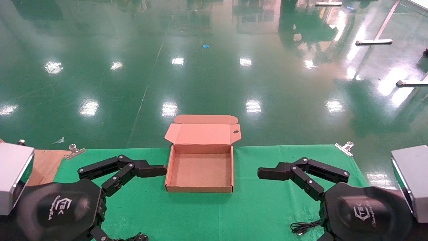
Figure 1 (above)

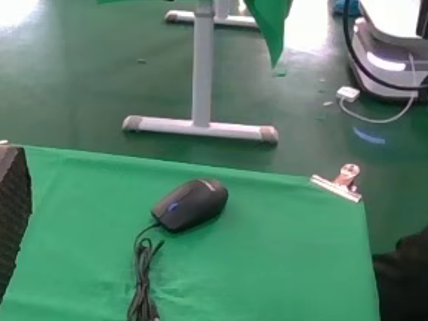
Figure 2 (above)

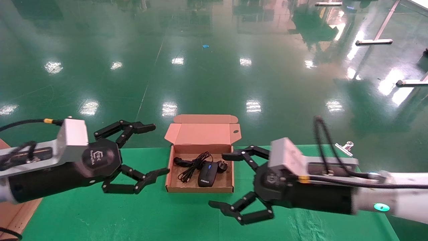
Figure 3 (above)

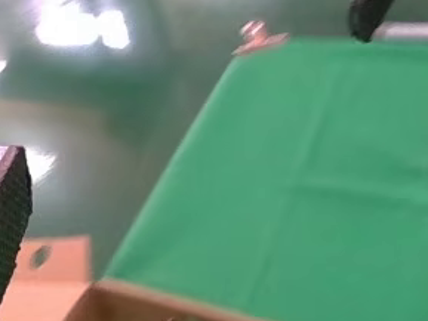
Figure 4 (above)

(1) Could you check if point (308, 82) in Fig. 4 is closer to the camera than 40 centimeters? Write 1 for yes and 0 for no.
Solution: 0
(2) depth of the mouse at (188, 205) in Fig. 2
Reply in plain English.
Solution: The estimated depth of the mouse at (188, 205) in Fig. 2 from the camera is 87.6 centimeters.
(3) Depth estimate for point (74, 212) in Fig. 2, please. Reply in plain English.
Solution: The range from the camera to point (74, 212) in Fig. 2 is 88.2 centimeters.
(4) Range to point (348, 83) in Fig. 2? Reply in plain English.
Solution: The depth of point (348, 83) in Fig. 2 is 233.0 centimeters.
